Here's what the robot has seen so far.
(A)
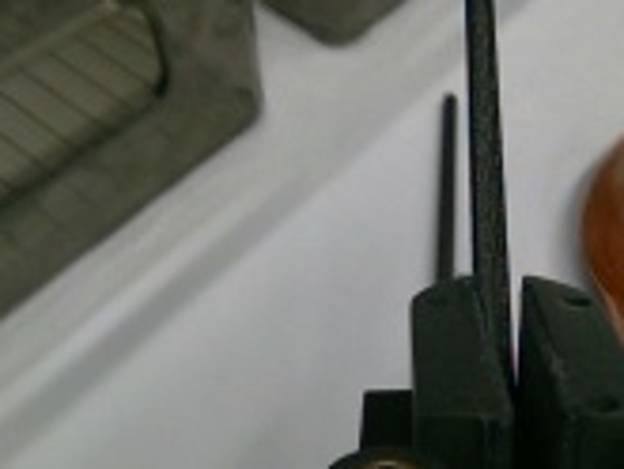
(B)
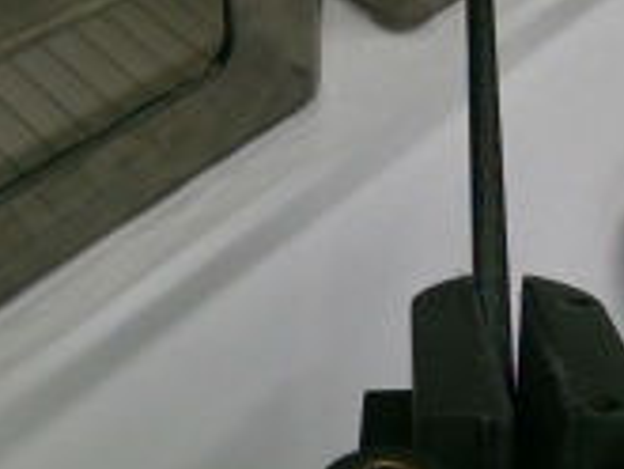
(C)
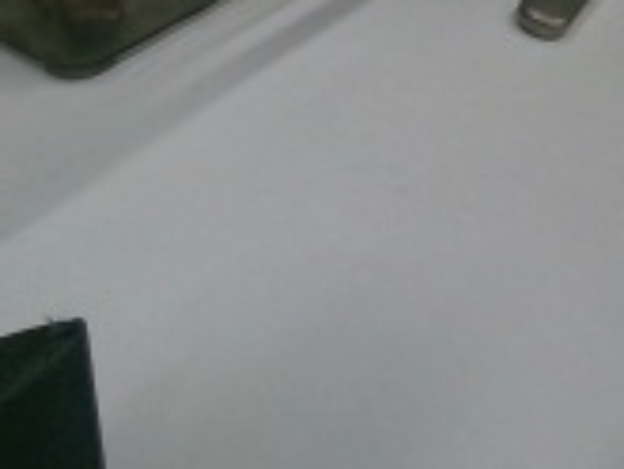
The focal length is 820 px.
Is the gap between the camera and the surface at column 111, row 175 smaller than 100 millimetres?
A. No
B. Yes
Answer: A. No
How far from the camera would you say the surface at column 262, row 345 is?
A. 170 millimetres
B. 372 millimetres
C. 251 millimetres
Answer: A. 170 millimetres
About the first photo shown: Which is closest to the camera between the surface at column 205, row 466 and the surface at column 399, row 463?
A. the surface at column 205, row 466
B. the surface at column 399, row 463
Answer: B. the surface at column 399, row 463
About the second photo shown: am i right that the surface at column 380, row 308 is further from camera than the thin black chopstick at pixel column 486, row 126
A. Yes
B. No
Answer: A. Yes
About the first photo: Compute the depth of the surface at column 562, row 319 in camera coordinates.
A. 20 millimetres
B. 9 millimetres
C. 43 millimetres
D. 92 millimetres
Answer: D. 92 millimetres
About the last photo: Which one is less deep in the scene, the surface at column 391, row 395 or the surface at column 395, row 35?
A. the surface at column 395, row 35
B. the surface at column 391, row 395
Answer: B. the surface at column 391, row 395
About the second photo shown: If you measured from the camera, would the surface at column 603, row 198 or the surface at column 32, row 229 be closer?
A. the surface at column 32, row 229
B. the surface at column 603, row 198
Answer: A. the surface at column 32, row 229
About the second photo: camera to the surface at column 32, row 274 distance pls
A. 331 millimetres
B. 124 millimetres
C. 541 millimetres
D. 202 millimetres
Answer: D. 202 millimetres
